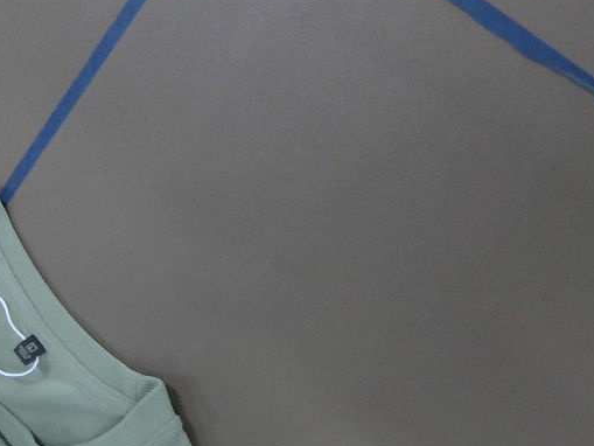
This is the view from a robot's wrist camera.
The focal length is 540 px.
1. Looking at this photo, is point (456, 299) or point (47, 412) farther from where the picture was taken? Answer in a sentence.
It's point (47, 412).
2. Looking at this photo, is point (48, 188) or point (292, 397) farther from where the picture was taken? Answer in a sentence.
It's point (48, 188).
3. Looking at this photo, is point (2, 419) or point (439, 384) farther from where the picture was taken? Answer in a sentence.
It's point (2, 419).
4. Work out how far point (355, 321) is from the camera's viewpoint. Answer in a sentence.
The camera is 27 centimeters from point (355, 321).
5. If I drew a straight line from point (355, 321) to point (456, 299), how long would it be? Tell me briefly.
About 5 centimeters, straight-line.
